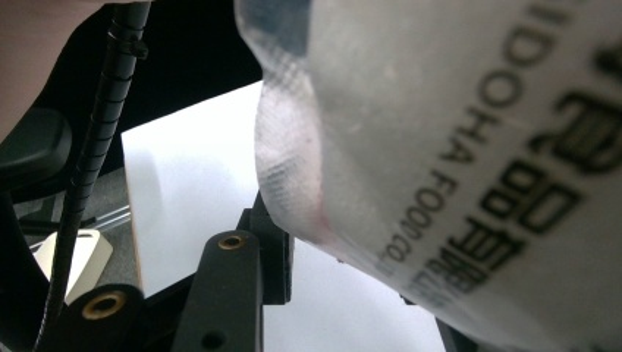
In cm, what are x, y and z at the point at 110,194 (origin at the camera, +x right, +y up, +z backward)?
(-80.8, -7.6, -128.2)

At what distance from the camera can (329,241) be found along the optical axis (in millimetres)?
82

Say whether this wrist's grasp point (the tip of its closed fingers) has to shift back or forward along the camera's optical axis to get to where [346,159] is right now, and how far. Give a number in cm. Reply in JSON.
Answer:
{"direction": "back", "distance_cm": 4.6}

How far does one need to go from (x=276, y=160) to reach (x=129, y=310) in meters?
0.044

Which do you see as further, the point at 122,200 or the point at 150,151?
the point at 122,200

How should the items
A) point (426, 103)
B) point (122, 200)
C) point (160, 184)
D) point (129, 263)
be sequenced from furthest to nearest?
point (122, 200) > point (129, 263) > point (160, 184) > point (426, 103)

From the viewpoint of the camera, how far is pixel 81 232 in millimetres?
1068

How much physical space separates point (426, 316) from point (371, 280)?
38mm

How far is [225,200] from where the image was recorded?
0.281 meters

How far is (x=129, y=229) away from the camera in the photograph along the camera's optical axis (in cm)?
114.7

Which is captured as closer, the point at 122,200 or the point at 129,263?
the point at 129,263

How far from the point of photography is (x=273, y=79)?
7.1 cm

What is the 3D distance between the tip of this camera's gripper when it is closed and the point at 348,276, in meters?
0.123

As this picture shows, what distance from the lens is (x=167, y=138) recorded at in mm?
355

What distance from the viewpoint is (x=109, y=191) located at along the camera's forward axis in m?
1.292

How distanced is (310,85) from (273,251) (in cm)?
4.6

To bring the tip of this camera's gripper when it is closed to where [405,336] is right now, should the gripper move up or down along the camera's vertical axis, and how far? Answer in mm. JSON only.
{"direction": "down", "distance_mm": 88}

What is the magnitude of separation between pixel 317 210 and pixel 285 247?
0.67 inches

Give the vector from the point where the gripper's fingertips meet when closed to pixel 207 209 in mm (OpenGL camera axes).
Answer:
(-98, -23, -165)

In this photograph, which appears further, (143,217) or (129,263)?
(129,263)

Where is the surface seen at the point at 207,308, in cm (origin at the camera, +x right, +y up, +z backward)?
(-2.0, -2.6, -6.1)

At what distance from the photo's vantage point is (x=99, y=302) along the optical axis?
0.209 ft

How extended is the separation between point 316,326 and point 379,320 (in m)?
0.039

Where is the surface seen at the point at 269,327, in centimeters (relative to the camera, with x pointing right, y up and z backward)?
(-2.6, -9.7, -20.2)

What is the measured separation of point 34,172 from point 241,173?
0.148 meters

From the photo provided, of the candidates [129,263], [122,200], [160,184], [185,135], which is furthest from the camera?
[122,200]

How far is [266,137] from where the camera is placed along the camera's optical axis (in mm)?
80
